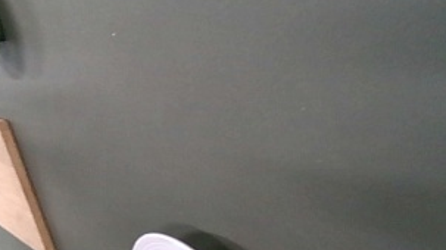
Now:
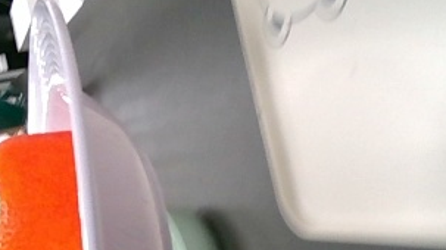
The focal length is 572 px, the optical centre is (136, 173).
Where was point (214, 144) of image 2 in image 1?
out of view
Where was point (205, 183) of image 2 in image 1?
out of view
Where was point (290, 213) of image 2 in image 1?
out of view
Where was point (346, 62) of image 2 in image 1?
out of view
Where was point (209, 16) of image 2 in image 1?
out of view
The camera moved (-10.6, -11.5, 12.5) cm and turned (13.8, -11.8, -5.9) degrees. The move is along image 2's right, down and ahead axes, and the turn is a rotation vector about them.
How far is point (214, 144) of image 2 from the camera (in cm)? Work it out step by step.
In image 1: out of view, so can't triangulate
Depth by eye ≈ 60.2 cm
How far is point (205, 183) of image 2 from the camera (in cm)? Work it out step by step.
In image 1: out of view, so can't triangulate
Depth by eye ≈ 64.2 cm
